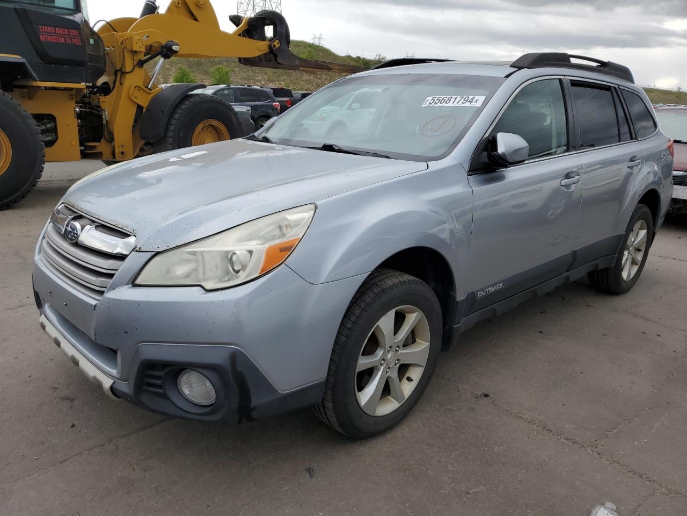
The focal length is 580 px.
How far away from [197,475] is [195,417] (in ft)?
1.24

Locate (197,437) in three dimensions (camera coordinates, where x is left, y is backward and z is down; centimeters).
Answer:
(67, -263, 82)

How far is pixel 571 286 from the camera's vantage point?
503 cm

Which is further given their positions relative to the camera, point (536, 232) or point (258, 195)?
point (536, 232)

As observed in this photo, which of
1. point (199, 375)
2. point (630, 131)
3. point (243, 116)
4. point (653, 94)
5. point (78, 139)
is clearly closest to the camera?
point (199, 375)

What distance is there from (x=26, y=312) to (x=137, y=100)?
16.1 feet

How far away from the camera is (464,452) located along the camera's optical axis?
2602mm

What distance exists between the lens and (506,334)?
3936 millimetres

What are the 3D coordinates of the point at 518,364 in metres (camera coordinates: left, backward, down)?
(-1.07, -3.51, 0.65)

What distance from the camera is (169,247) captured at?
2.11 metres

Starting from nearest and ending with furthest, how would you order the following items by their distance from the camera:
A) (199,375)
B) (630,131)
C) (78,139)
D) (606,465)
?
(199,375) → (606,465) → (630,131) → (78,139)

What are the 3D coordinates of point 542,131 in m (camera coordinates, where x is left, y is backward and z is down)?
(-1.20, -3.48, -0.77)

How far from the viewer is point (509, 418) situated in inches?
114

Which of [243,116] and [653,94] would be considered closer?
[243,116]

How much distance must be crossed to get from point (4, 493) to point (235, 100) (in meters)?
15.8

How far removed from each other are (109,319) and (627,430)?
2.48 m

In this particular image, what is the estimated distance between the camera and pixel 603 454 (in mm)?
2641

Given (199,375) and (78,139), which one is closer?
(199,375)

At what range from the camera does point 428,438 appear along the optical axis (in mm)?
2688

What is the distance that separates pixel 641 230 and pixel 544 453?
2.87 metres

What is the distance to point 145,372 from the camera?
2.12 m

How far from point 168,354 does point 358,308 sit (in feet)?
2.47

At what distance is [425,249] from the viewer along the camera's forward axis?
2.68m
